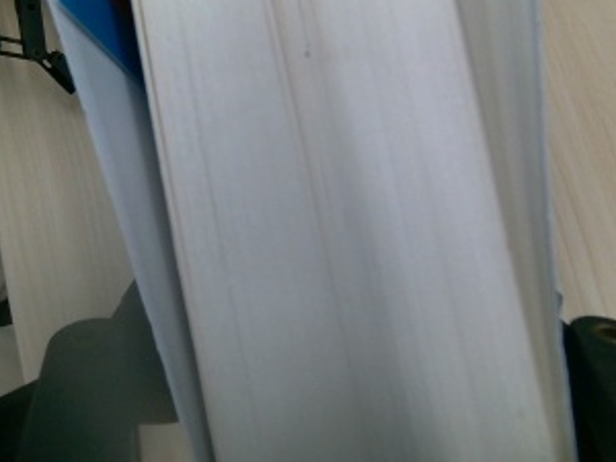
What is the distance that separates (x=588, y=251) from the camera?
311mm

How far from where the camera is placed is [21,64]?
0.931 feet

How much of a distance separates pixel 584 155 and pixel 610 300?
10.1cm

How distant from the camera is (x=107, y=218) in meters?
0.276

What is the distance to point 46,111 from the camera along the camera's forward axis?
28.1cm

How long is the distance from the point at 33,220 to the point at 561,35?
15.37 inches

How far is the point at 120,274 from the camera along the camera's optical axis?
27.2 cm

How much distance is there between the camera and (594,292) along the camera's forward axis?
0.306 meters

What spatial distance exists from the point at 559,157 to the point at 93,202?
1.040ft

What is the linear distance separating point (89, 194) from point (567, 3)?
0.371m

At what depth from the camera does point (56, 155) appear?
27.8 centimetres

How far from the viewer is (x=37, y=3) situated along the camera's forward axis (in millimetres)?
239

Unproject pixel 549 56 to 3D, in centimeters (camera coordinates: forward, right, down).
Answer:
(33.2, 17.5, -12.7)

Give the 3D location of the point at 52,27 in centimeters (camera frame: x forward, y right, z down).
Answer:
(27.8, -16.7, -13.2)

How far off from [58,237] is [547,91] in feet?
1.143

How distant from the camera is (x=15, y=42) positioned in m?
0.236

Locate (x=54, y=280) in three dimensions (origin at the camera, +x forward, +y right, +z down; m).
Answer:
(0.266, -0.157, 0.031)

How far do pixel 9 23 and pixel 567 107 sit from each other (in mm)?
372
